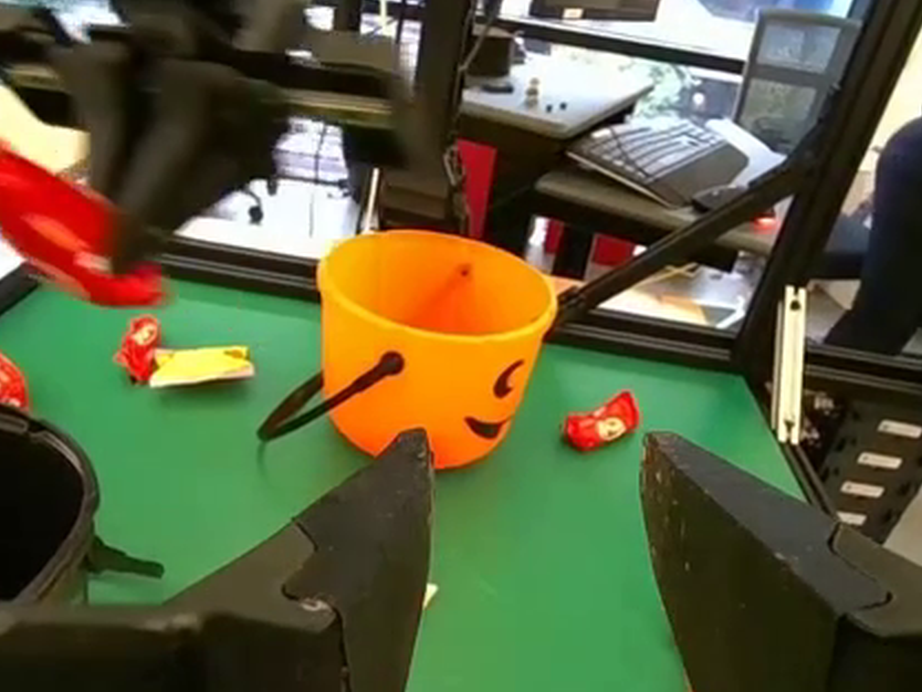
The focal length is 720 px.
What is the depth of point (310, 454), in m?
0.537
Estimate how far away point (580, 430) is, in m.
0.593
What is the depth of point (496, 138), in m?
1.045
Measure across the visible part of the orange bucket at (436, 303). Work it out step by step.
Actual span ≈ 14.9 cm
Edges: (324, 323), (521, 395)
Span in pixels = √((521 - 324)² + (395 - 323)²) = 210 px
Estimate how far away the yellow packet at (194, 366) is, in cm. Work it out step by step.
Actual span ≈ 7.5 cm
Edges: (155, 368), (249, 364)
Span in pixels = √((249 - 155)² + (368 - 364)²) = 94 px
Distance = focal length × actual span / span in pixels = 720 × 7.5 / 94 = 57.4 cm
